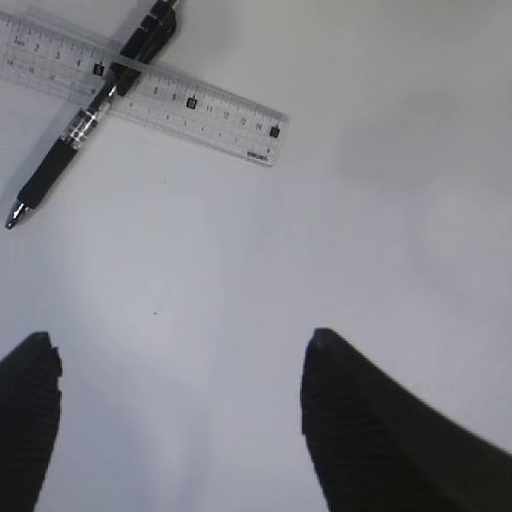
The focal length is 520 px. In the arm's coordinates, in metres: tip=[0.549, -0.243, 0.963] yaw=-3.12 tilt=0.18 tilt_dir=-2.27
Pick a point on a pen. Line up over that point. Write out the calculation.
Pen: pixel (91, 118)
Where the gripper would land: (135, 192)
Error right in the image ~ -0.021 m
Error up in the image ~ 0.039 m
Image right, in the arm's axes = (cos(yaw), sin(yaw)) = (cos(-3.12), sin(-3.12)) = (-1.000, -0.022)
Image up, in the arm's axes = (-sin(yaw), cos(yaw)) = (0.022, -1.000)
Move = error right * image right + error up * image up = -0.021 * (-1.000, -0.022) + 0.039 * (0.022, -1.000) = (0.022, -0.039) m
Goal = tip + move = (0.549, -0.243) + (0.022, -0.039) = (0.571, -0.282) m
Length of the move = sqrt(0.022**2 + (-0.039)**2) = 0.045 m
Already lined up (within 0.02 m)? 0.045 >= 0.02, so no
